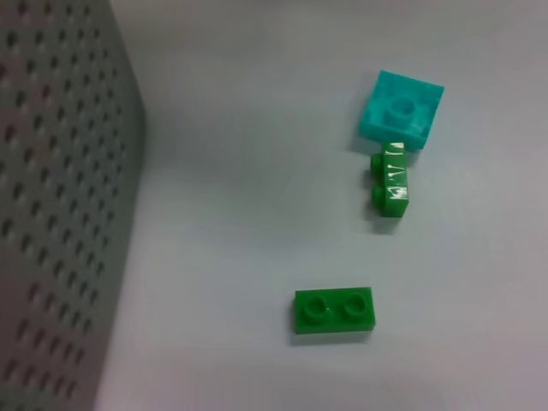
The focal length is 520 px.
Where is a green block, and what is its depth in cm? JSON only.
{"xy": [341, 310], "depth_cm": 20.6}
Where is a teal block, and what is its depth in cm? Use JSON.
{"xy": [400, 111], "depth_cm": 25.0}
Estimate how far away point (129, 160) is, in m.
0.219
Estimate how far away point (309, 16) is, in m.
0.286
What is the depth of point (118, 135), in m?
0.204
